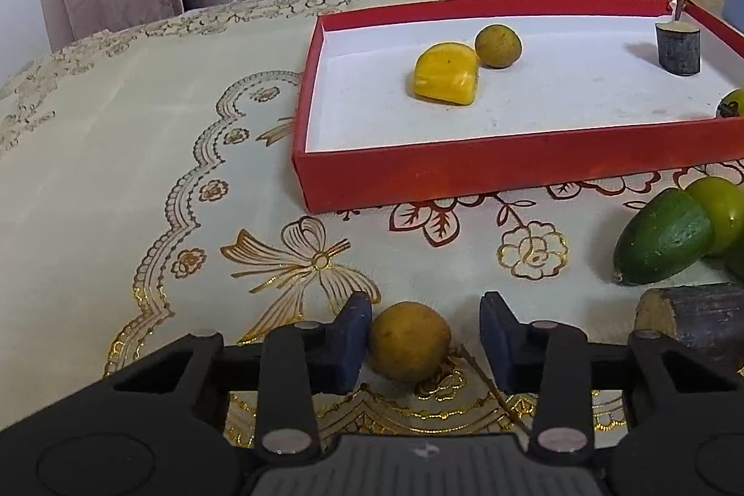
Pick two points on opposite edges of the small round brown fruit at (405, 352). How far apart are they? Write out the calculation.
Physical span ≈ 2.8 cm
Edges: (397, 382), (420, 302)
Span in the image = √((420 − 397)² + (382 − 302)²) = 83 px
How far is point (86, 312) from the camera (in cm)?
17.1
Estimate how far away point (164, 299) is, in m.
0.179
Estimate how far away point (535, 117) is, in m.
0.267
